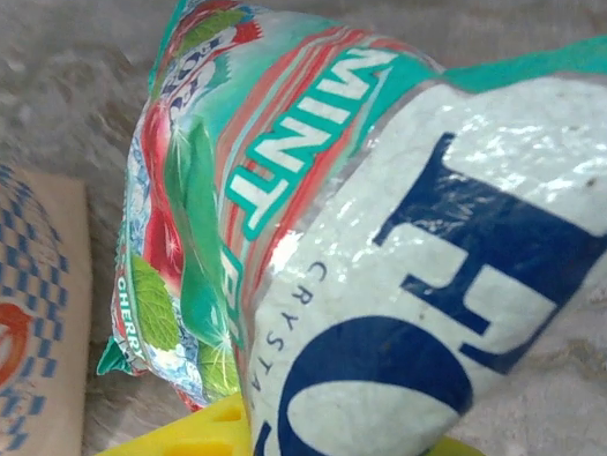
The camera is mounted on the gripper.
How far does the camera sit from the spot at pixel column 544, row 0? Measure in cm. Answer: ~35.0 cm.
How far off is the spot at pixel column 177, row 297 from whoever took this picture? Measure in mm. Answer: ~104 mm.
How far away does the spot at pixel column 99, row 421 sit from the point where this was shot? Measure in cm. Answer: ~35.6 cm.
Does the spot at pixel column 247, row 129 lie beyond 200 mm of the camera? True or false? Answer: False.
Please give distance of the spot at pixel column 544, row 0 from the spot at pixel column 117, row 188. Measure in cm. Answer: ~38.3 cm.
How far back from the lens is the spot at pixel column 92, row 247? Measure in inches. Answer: ~15.8 in.
